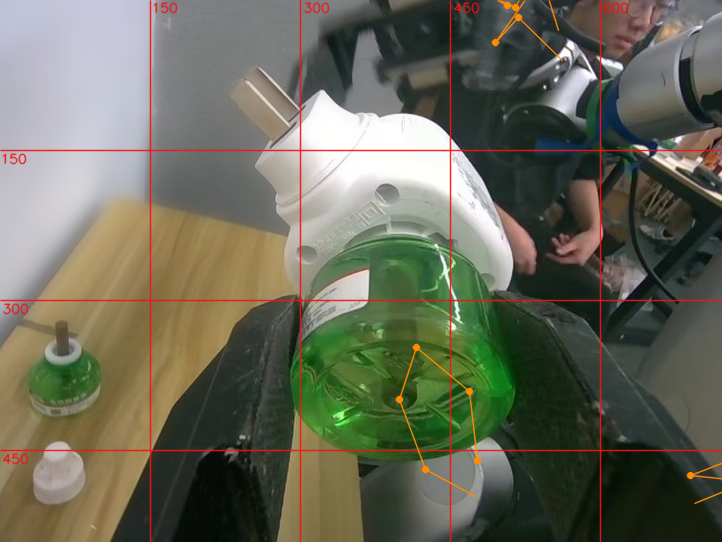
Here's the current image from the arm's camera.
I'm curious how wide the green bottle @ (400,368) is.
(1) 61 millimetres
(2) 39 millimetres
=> 2
